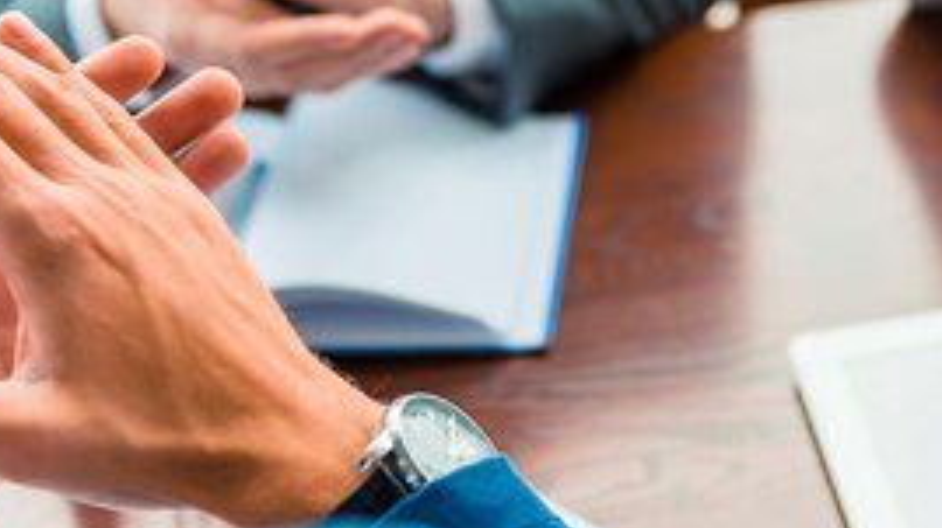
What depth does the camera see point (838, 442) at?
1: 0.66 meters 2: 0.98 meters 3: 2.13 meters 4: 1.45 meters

4: 1.45 meters

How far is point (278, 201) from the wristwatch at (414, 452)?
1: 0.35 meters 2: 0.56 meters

1: 0.35 meters

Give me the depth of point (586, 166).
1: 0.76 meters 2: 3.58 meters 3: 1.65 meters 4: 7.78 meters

3: 1.65 meters

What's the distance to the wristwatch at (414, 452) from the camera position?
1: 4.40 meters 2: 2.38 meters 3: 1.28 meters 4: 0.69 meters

3: 1.28 meters

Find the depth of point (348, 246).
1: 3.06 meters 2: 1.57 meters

2: 1.57 meters

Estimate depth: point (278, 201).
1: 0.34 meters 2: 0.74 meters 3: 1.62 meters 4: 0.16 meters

3: 1.62 meters

